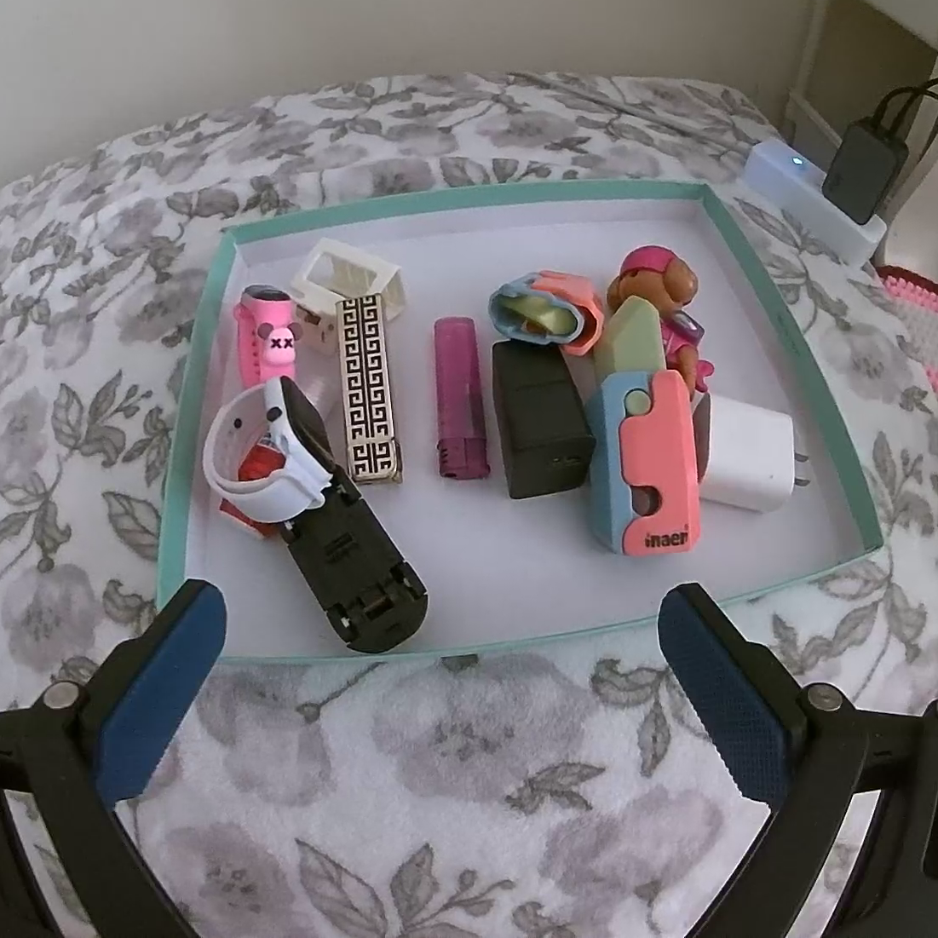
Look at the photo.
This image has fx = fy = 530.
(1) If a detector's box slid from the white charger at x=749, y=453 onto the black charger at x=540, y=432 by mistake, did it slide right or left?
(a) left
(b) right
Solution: a
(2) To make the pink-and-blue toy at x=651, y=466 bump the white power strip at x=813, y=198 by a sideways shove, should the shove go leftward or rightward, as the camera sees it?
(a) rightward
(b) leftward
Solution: a
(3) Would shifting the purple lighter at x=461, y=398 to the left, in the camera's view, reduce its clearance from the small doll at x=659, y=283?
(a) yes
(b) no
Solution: b
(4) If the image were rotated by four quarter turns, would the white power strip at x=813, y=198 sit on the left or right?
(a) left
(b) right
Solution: b
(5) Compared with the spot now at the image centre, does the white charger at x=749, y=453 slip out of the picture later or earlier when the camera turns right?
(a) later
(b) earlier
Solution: a
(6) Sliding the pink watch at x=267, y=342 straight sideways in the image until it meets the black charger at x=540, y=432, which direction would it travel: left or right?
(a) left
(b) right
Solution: b
